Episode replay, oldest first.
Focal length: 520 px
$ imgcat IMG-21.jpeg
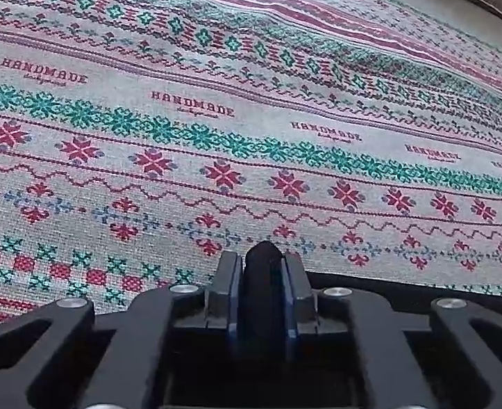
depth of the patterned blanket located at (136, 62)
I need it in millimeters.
227 millimetres.
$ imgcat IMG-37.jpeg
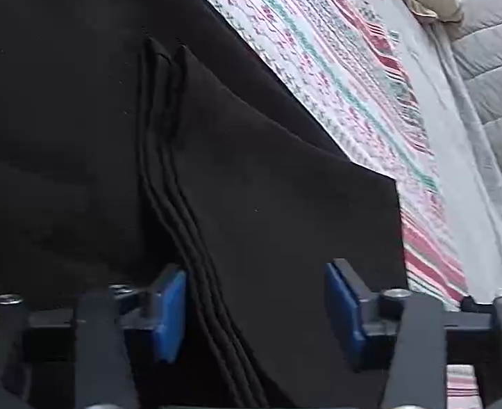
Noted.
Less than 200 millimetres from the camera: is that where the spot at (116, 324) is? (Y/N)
Y.
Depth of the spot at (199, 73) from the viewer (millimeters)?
198 millimetres.
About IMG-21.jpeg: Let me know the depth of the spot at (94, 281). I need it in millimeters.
141 millimetres.
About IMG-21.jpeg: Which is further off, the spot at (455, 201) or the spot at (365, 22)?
The spot at (365, 22).
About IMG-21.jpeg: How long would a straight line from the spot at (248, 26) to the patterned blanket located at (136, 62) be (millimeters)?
88 millimetres.
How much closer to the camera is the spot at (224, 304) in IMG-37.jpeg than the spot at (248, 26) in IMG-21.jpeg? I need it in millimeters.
114 millimetres.
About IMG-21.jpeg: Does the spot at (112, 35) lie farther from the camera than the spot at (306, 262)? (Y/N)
Y.
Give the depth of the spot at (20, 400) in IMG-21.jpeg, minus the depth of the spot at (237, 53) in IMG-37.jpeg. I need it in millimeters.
-172 millimetres.
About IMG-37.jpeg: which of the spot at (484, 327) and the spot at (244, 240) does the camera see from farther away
The spot at (244, 240).
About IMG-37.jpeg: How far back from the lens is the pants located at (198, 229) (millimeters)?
177 millimetres.
